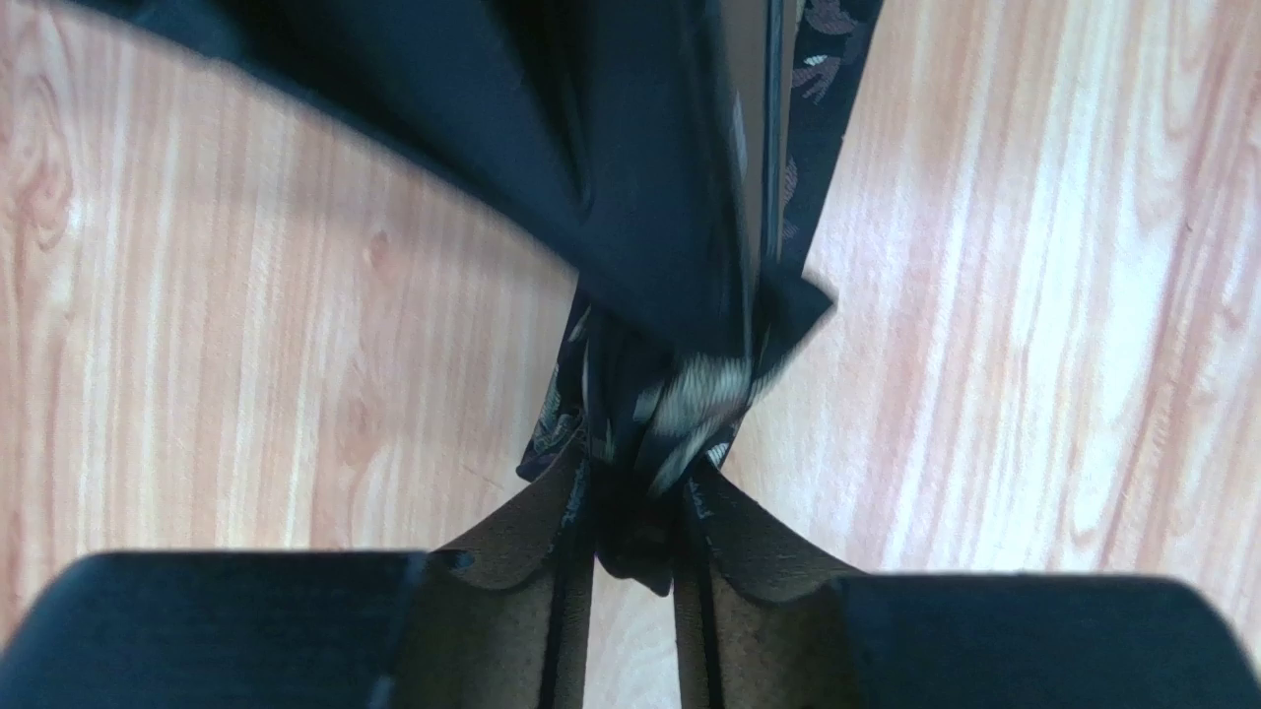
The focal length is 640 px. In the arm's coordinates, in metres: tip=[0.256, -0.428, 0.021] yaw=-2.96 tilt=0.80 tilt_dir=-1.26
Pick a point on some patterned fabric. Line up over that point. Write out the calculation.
Patterned fabric: pixel (654, 400)
Spot straight below the gripper: (636, 442)
Error right in the image ≈ 0.008 m
Error up in the image ≈ 0.015 m
Image right, in the arm's axes = (cos(yaw), sin(yaw)) = (cos(-2.96), sin(-2.96)) = (-0.984, -0.181)
Image up, in the arm's axes = (-sin(yaw), cos(yaw)) = (0.181, -0.984)
Move = error right × image right + error up × image up = 0.008 × (-0.984, -0.181) + 0.015 × (0.181, -0.984) = (-0.005, -0.016) m
Target = tip + move = (0.256, -0.428) + (-0.005, -0.016) = (0.251, -0.444) m
Length of the move = √((-0.005)² + (-0.016)²) = 0.017 m
Lined up already (within 0.02 m)? 0.017 < 0.02, so yes
